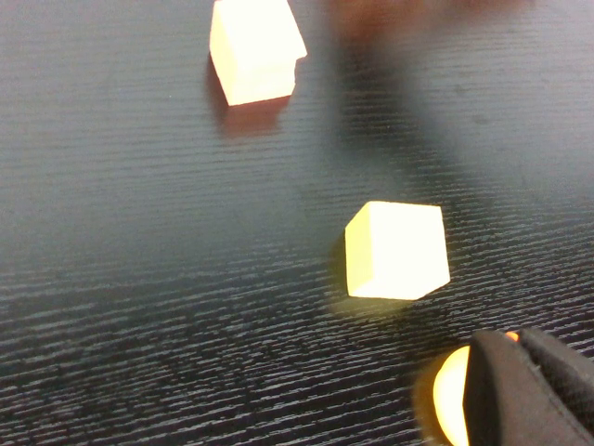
What's the depth to the spot at (406, 229)? Use inches. Round it. Just the number. Answer: 10
Can you see whether the spot at (142, 80) or the yellow cube at (396, 250) is farther from the camera? Answer: spot at (142, 80)
Tell me the distance from the camera to the spot at (100, 170). Use inches. Round it. Just the number. Answer: 11
Work out how far the spot at (560, 101) is from the yellow cube at (396, 250). Use inches. Round it. Just the number. Answer: 7
Say which is nearer to the lens: the spot at (424, 251) or the spot at (560, 101). Answer: spot at (424, 251)
What distance separates the spot at (96, 317) from the camera? Use inches. Round it. Just the number. Answer: 10
Straight-line distance, the spot at (100, 170) to the spot at (419, 213)? Use inches. Round it. Just the number. Answer: 6
